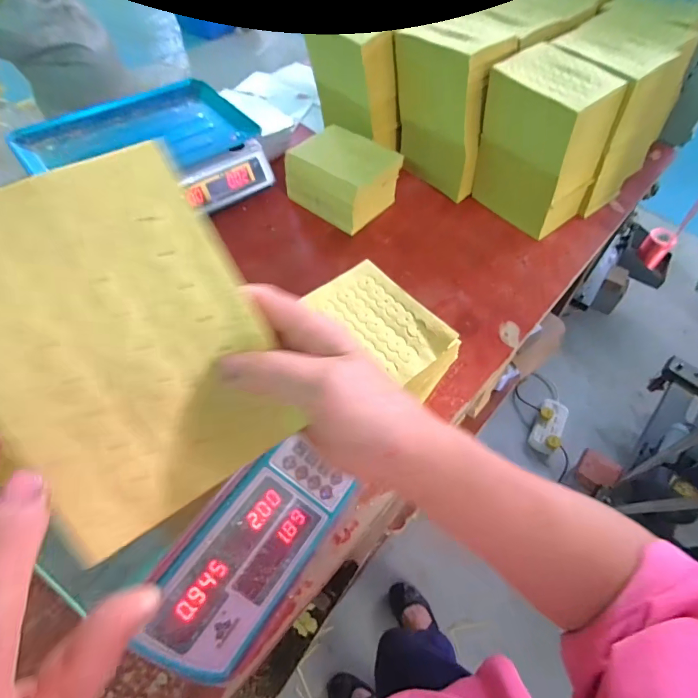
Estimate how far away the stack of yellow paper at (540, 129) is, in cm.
65.2
